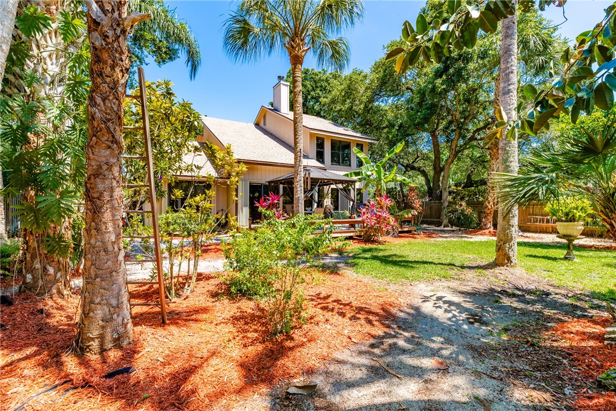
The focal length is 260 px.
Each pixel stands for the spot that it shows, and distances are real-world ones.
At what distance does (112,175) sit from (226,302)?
2.54 meters

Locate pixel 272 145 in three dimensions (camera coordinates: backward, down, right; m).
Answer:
(-16.97, -3.90, -2.29)

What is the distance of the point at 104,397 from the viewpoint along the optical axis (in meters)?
2.03

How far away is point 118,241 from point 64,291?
252 cm

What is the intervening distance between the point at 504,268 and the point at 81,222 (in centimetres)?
851

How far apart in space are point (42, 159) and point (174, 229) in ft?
5.85

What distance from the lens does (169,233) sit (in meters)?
4.26

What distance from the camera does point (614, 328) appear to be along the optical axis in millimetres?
3014

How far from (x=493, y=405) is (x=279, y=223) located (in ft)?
8.79

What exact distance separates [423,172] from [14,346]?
85.2 feet

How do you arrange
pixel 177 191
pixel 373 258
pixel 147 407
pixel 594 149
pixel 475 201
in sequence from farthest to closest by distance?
pixel 475 201 > pixel 373 258 > pixel 177 191 > pixel 594 149 > pixel 147 407

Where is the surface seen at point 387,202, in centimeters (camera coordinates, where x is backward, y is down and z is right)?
(-1106, -13, 336)

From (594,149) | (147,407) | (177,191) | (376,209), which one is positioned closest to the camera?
(147,407)

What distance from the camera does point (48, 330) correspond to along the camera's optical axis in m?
2.96

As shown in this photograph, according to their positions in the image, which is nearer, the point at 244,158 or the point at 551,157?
the point at 551,157

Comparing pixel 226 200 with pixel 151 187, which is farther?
pixel 226 200

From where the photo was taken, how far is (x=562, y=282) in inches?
211

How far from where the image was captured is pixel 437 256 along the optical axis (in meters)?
8.03

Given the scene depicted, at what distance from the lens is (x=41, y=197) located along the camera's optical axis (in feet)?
9.01

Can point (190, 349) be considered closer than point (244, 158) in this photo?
Yes

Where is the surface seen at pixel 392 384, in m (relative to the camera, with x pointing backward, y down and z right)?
(-2.42, 1.64, 0.78)

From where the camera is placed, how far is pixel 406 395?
7.39ft

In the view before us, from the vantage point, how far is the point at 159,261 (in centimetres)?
300
